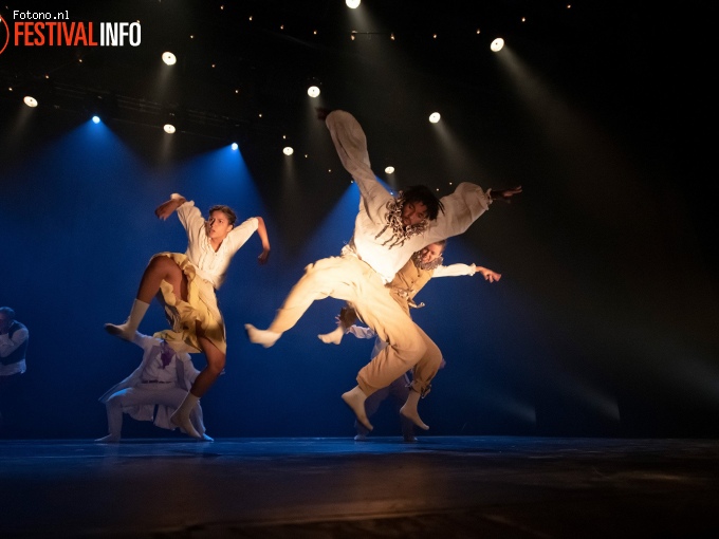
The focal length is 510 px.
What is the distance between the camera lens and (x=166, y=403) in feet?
16.7

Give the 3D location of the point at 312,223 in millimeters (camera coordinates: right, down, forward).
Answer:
(-736, -718, 7973)

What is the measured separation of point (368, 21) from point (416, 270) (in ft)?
9.98

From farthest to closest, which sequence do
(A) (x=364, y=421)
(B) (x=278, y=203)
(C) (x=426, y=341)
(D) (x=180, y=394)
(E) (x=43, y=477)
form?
(B) (x=278, y=203)
(D) (x=180, y=394)
(C) (x=426, y=341)
(A) (x=364, y=421)
(E) (x=43, y=477)

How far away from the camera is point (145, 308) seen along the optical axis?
3.56m

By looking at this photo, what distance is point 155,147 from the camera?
7346 mm

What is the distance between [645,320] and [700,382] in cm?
79

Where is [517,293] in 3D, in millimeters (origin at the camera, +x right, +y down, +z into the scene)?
(2262, 341, 7347)

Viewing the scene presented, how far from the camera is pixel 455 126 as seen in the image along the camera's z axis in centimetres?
741

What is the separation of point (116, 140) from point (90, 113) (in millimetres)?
593

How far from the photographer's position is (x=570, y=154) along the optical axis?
6.46 m

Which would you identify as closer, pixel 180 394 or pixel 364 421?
pixel 364 421

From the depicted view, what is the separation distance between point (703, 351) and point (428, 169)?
4.33 meters

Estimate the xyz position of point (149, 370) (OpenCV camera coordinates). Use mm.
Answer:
(-2095, 1008, 5078)

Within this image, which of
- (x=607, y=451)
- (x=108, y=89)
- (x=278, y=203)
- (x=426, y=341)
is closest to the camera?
(x=607, y=451)

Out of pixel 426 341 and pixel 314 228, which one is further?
pixel 314 228

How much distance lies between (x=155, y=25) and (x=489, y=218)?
5136 mm

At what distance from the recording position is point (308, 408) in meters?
7.34

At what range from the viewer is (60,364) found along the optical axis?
6441 millimetres

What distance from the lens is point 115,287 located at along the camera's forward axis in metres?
6.79

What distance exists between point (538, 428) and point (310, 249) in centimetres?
414

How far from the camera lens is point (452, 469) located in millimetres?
1562

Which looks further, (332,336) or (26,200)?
(26,200)
